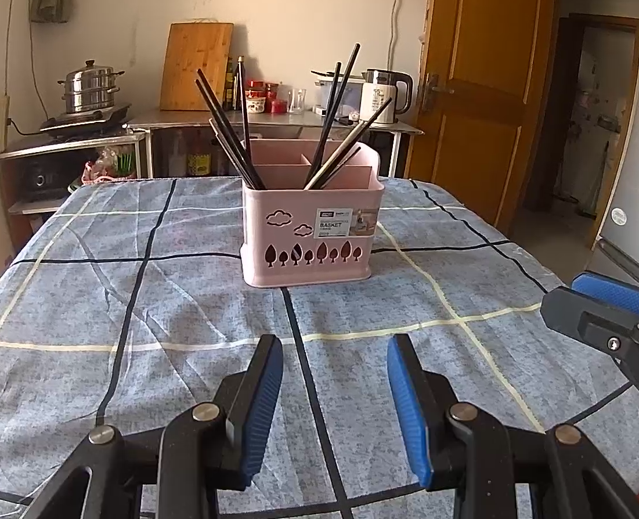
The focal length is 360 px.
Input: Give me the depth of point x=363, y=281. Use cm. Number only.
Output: 40.9
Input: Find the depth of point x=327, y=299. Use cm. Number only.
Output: 37.5
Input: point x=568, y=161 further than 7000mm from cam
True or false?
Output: false
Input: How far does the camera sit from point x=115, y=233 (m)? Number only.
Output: 0.461
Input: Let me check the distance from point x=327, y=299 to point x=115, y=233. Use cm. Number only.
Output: 32.8
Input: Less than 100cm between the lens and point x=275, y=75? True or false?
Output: false
